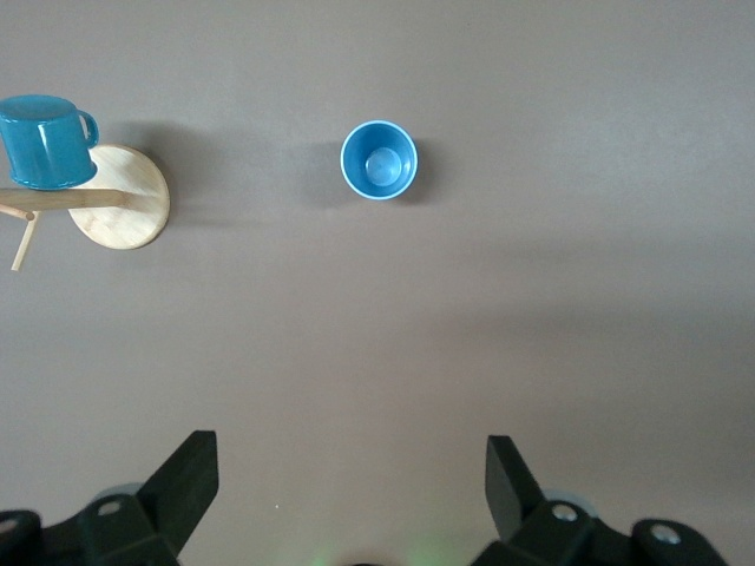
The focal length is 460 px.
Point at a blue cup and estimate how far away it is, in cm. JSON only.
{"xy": [378, 160], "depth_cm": 56.0}
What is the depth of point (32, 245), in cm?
60.7
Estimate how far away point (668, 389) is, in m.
0.616
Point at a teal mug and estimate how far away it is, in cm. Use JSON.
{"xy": [46, 142], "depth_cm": 42.6}
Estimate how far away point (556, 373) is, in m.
0.617
